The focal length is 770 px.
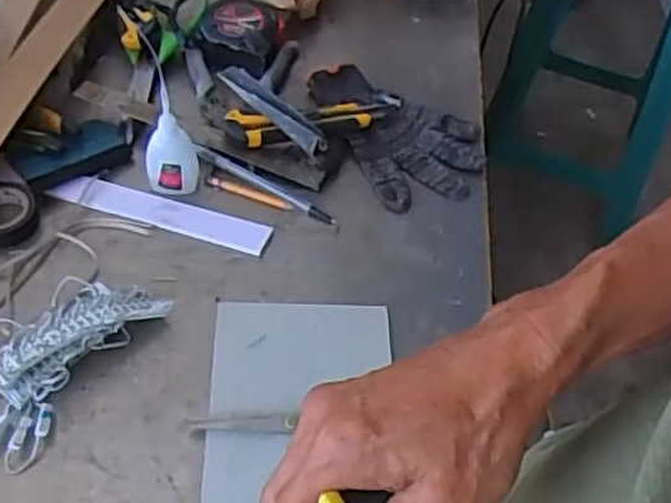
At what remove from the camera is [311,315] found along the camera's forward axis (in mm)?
619

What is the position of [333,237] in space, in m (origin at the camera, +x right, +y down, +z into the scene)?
(-0.002, -0.012, 0.676)

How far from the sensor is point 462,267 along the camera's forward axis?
26.13 inches

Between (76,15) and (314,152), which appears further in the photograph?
(76,15)

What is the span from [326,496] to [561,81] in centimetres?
181.6

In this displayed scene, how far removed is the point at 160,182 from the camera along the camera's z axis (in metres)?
0.680

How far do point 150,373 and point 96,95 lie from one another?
29.9 centimetres

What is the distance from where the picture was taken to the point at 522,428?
296 mm

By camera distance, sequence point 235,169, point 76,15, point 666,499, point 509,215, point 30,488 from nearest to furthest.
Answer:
point 666,499 < point 30,488 < point 235,169 < point 76,15 < point 509,215

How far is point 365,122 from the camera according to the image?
29.01 inches

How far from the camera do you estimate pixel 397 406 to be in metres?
0.293

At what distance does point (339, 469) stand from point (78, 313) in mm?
354

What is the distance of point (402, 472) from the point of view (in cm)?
28.4

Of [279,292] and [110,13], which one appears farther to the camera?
[110,13]

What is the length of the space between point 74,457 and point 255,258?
0.712ft

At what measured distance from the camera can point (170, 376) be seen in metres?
0.575

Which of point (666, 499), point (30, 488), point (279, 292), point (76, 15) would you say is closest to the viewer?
point (666, 499)

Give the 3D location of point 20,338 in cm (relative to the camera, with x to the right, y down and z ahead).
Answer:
(-23.4, 6.5, 56.4)

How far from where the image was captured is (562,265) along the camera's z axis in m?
1.719

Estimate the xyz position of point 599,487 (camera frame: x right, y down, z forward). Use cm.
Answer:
(10.3, 9.2, 30.2)

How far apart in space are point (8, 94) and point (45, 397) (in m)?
0.300

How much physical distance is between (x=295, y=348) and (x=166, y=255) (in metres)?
0.142

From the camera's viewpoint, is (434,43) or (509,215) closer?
(434,43)
